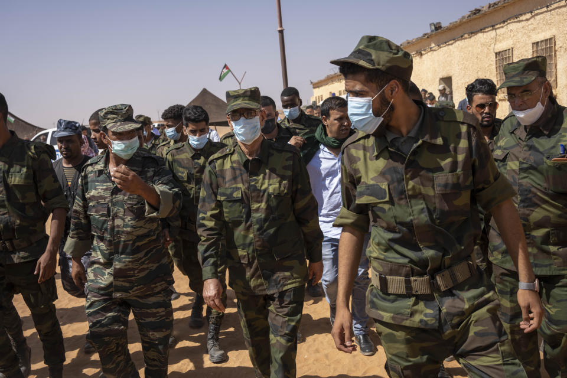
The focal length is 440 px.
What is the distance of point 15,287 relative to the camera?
165 inches

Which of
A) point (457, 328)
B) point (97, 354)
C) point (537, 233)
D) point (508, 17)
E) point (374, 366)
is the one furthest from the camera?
point (508, 17)

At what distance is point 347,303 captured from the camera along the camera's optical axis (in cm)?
239

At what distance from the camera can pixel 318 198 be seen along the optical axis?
15.8ft

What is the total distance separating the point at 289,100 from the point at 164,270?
13.5 ft

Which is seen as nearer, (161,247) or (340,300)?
(340,300)

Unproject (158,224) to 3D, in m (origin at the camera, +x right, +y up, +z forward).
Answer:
(-1.03, -0.29, 3.65)

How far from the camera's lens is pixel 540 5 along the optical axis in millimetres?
12914

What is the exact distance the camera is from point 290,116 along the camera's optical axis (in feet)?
23.4

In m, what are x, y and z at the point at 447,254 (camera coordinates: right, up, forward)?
(0.82, -0.33, 2.22)

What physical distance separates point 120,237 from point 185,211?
1.83 metres

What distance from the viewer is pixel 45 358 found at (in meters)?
4.36

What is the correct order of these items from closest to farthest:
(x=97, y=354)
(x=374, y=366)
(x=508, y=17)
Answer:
(x=374, y=366) < (x=97, y=354) < (x=508, y=17)

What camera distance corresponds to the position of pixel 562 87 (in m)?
12.5

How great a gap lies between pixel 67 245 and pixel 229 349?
7.39 ft

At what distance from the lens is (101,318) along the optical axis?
3434mm

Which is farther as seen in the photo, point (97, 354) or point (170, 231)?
point (97, 354)

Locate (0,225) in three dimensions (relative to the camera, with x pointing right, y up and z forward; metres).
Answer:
(-2.51, -0.33, 3.93)

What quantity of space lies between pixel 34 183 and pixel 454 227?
3638 mm

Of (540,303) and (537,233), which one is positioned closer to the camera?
(540,303)

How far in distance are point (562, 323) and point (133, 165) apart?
3.45 m

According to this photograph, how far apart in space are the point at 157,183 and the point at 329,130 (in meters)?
1.97

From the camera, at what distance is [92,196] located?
356 cm
